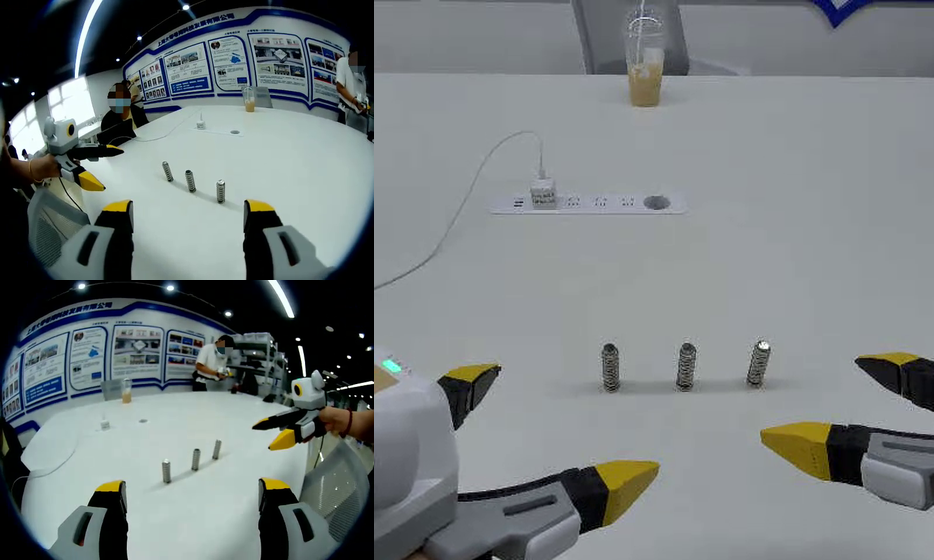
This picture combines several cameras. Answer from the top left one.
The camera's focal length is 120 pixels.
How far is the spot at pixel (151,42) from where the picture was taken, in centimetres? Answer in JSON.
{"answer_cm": 235.9}
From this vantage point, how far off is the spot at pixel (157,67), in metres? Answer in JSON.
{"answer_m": 2.672}
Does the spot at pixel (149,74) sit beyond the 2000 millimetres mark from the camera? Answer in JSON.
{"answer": true}
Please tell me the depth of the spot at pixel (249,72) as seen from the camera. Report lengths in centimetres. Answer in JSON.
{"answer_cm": 161.6}
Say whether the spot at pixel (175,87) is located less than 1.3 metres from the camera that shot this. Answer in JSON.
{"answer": false}
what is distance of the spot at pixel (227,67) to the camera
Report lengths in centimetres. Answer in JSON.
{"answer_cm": 179.4}
